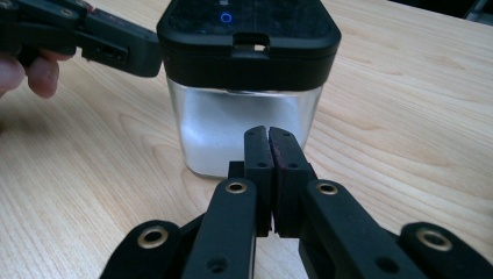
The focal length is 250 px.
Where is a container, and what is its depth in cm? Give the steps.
Pixel: (248, 87)
Edge pixels: (169, 88), (321, 88)
Apparent span = 321 - 169 = 152 px
Physical span ≈ 6.6 cm
Distance = focal length · physical span / apparent span = 250 · 6.6 / 152 = 10.9 cm
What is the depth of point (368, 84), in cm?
23.5
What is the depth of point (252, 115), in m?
0.100
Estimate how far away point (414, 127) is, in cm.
19.5
